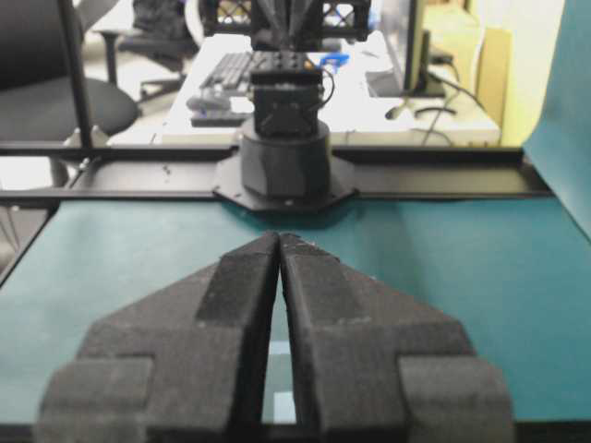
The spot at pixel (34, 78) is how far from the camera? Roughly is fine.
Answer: 201 cm
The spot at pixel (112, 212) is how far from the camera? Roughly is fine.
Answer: 78 cm
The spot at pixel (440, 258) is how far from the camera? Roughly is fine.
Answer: 69 cm
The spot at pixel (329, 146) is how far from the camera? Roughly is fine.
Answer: 75 cm
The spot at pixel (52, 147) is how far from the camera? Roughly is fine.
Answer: 93 cm
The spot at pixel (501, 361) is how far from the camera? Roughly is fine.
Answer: 55 cm
